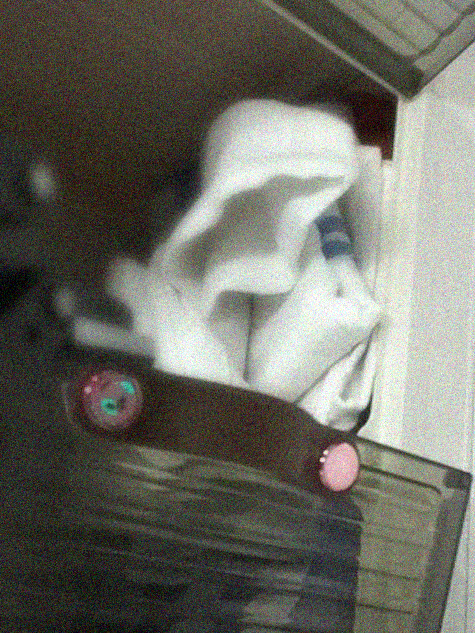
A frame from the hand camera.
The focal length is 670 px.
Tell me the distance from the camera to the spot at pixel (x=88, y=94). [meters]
0.463 meters.

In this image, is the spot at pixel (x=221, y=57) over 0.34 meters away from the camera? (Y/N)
Y.

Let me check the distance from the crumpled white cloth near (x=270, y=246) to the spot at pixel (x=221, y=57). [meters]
0.160 meters.

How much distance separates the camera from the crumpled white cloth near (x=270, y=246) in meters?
0.332 meters.

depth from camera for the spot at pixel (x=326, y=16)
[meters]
0.348 meters.

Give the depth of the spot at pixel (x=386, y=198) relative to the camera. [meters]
0.353 meters.

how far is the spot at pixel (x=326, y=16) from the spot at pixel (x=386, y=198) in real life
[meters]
0.089 meters.

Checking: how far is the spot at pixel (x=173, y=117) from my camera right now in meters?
0.476 meters.

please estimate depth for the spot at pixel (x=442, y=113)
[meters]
0.374 meters.

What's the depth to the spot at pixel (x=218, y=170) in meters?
0.340 meters.

